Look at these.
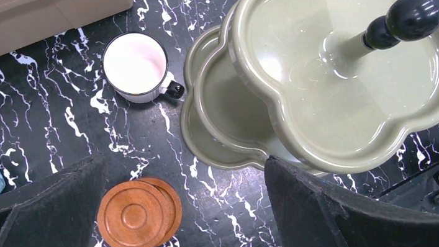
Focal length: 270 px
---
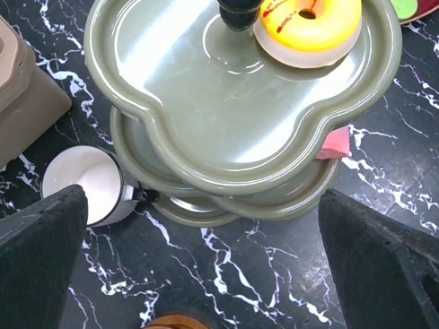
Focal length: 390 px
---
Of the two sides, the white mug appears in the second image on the left.
